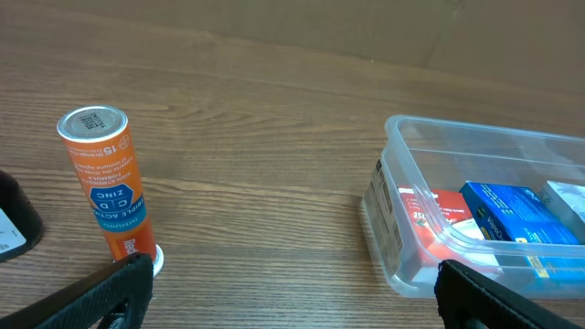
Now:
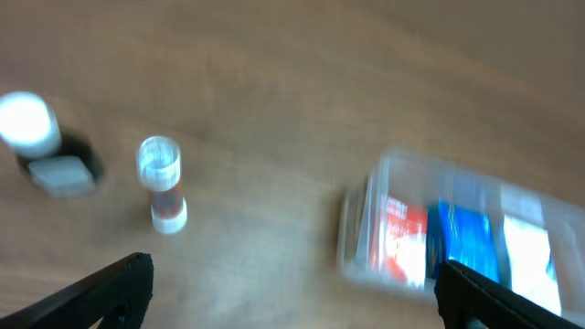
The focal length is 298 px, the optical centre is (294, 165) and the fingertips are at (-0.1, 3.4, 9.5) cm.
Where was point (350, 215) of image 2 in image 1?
[374, 218]
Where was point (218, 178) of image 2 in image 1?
[200, 213]
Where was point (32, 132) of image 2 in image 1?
out of view
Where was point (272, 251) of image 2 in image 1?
[290, 284]
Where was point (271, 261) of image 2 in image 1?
[293, 297]
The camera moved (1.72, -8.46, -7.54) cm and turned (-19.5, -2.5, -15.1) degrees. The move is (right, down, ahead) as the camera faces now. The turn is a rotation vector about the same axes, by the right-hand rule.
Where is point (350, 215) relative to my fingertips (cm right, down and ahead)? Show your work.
Match in image 1: (374, 218)
Lens distortion: small
Without the rotation = (374, 218) rotated by (19.5, 2.5, 15.1) degrees = (384, 138)
Parallax in y = 138 − 215 = -77 px
Pixels from centre = 138 − 165 = -27 px
Depth = (focal length × move down − pixels from centre × move ahead) / parallax = (298 × (-8.46) − (-27) × (-7.54)) / (-77) = (-2521.08 − 203.58) / (-77) = -2724.66 / (-77) = 35.4 cm
Right of the camera = (x − centre x) × depth / focal length = (350 − 294) × 35.4 / 298 = 6.7 cm
Down from the camera = (y − centre y) × depth / focal length = (215 − 165) × 35.4 / 298 = 5.9 cm
Offset = (right, down, depth) − fingertips = (6.7, 5.9, 35.4) − (-0.1, 3.4, 9.5) = (6.8, 2.5, 25.9) cm
Would the fingertips close on that exact spot? no
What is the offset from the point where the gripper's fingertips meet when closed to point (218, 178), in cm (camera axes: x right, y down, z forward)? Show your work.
Match in image 1: (200, 213)
Lens distortion: small
Without the rotation = (200, 213) rotated by (19.5, 2.5, 15.1) degrees = (217, 87)
Parallax in y = 87 − 178 = -91 px
Pixels from centre = 87 − 165 = -78 px
Depth = (focal length × move down − pixels from centre × move ahead) / parallax = (298 × (-8.46) − (-78) × (-7.54)) / (-91) = (-2521.08 − 588.12) / (-91) = -3109.2 / (-91) = 34.2 cm
Right of the camera = (x − centre x) × depth / focal length = (218 − 294) × 34.2 / 298 = -8.7 cm
Down from the camera = (y − centre y) × depth / focal length = (178 − 165) × 34.2 / 298 = 1.5 cm
Offset = (right, down, depth) − fingertips = (-8.7, 1.5, 34.2) − (-0.1, 3.4, 9.5) = (-8.6, -1.9, 24.7) cm
Would the fingertips close on that exact spot? no
